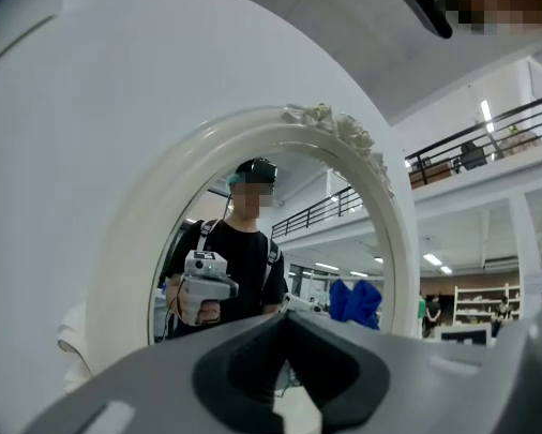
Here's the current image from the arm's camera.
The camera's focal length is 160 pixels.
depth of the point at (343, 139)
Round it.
Approx. 28 cm.

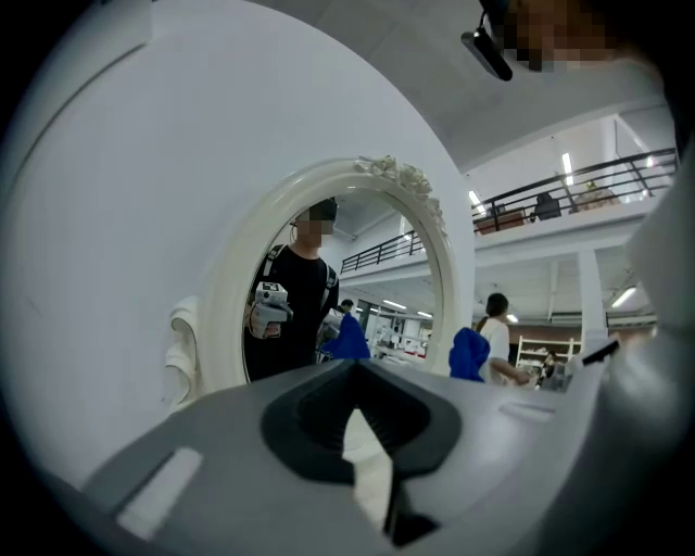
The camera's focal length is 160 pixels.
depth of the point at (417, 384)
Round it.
Approx. 7 cm.

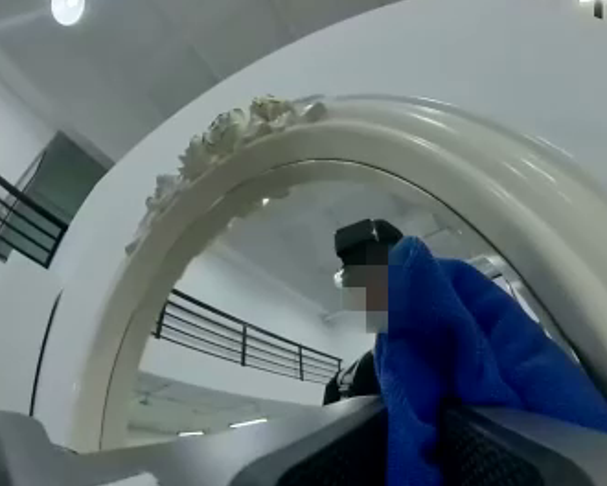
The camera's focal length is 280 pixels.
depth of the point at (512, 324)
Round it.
Approx. 8 cm.

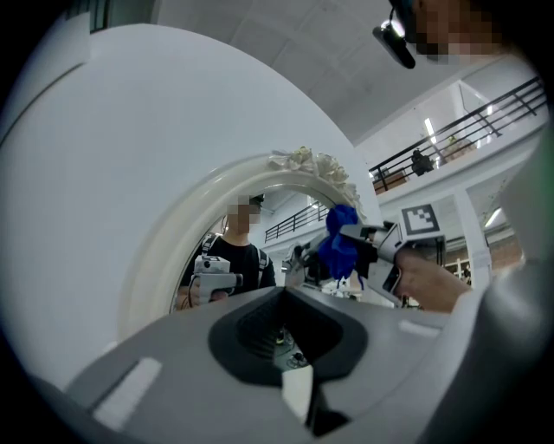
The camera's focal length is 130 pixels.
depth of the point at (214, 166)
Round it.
Approx. 16 cm.

